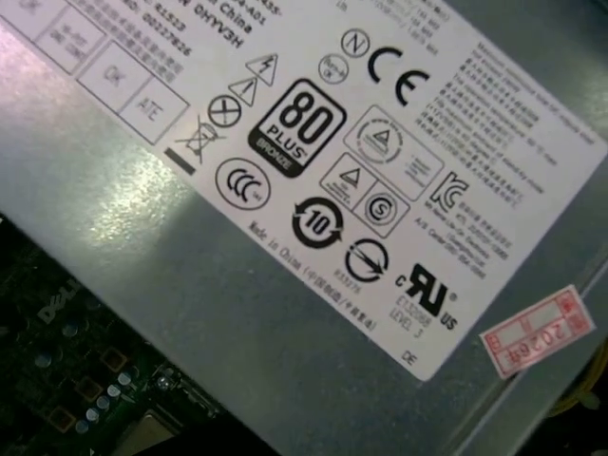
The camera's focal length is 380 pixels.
The camera depth at the power supply at <285, 238> is 50 mm.
The camera depth at the spot at pixel <97, 212> is 49 mm.
The camera depth at the spot at pixel <153, 332> is 49 mm.
The camera depth at the spot at pixel <300, 195> is 50 mm.
